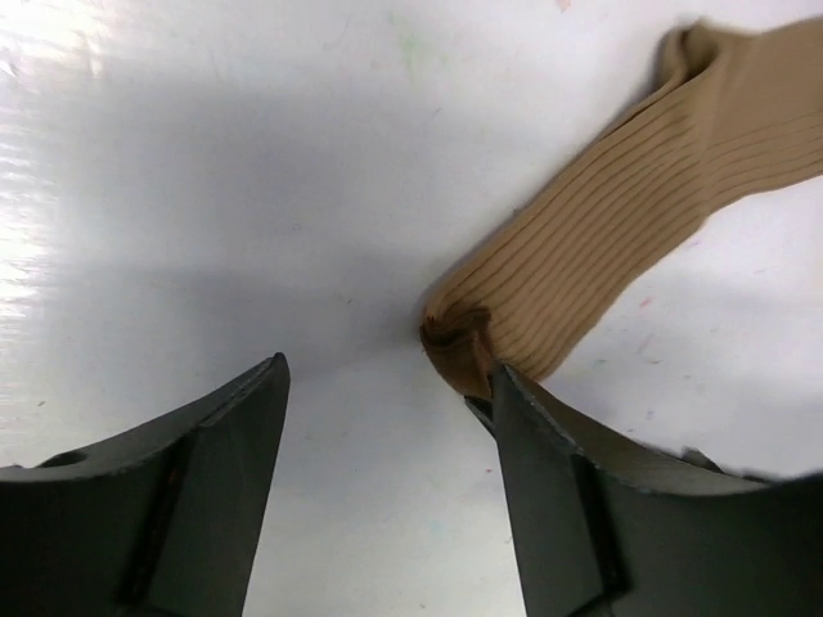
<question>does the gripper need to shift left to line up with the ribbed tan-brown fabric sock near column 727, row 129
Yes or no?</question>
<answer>No</answer>
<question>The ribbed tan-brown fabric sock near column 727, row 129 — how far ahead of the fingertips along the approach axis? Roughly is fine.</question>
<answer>13cm</answer>
